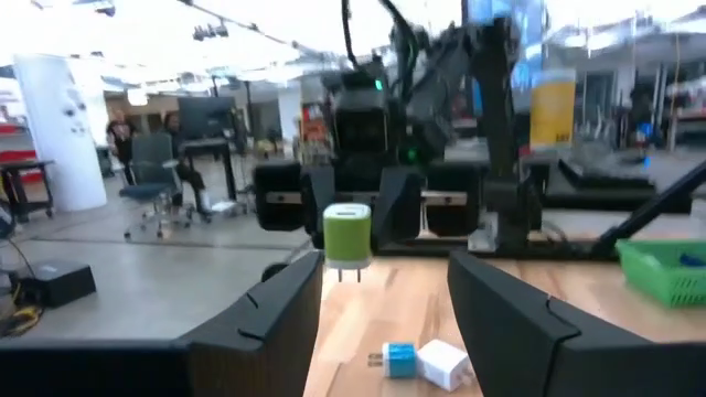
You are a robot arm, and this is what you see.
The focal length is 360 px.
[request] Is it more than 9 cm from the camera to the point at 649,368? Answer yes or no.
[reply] no
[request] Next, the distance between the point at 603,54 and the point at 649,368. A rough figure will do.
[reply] 516 cm
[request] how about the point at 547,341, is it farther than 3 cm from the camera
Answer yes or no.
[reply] yes
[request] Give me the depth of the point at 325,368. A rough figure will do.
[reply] 40 cm
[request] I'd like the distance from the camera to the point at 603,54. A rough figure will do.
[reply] 404 cm
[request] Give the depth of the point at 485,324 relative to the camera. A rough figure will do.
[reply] 8 cm
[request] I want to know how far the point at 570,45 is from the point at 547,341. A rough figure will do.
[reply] 502 cm
